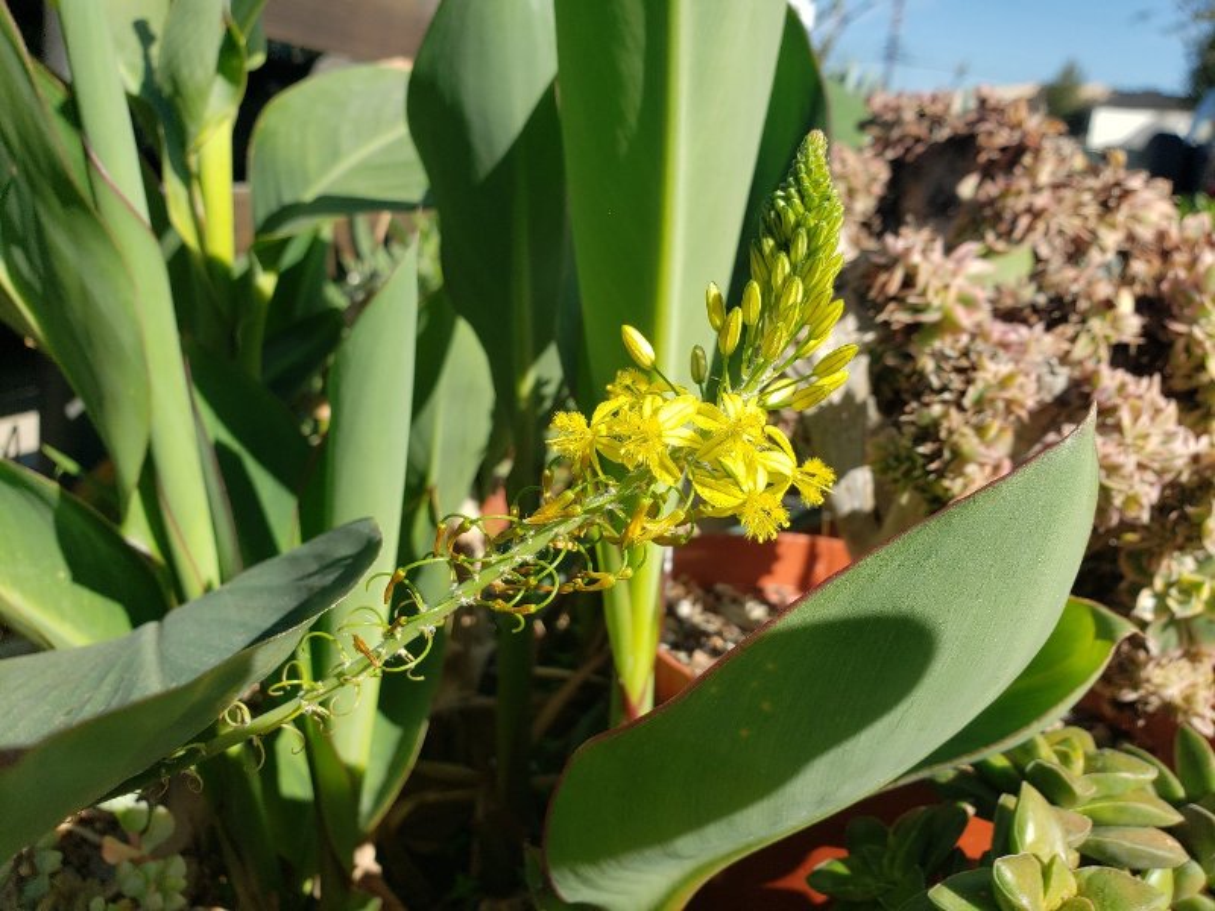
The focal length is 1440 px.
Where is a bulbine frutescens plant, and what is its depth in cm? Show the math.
Position in the image: (632, 460)
Opposite edges: (146, 776), (839, 223)
Apparent span = sqrt((839 - 146)^2 + (776 - 223)^2) = 887 px
True span ≈ 22.1 cm
Depth = focal length * true span / apparent span = 1440 * 22.1 / 887 = 35.9 cm
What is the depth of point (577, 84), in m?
0.43
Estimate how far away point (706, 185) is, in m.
0.44
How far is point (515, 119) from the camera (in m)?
0.49
